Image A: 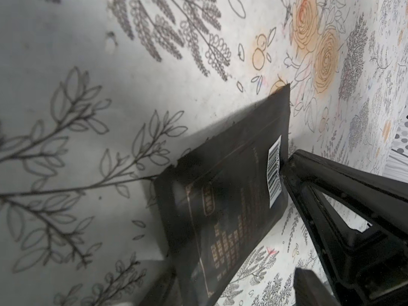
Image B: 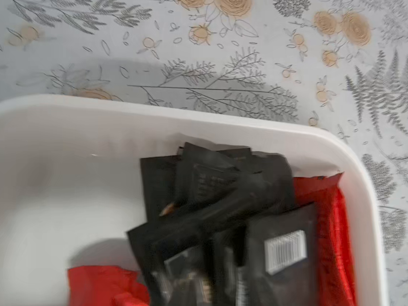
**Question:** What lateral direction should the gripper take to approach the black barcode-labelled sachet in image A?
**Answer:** right

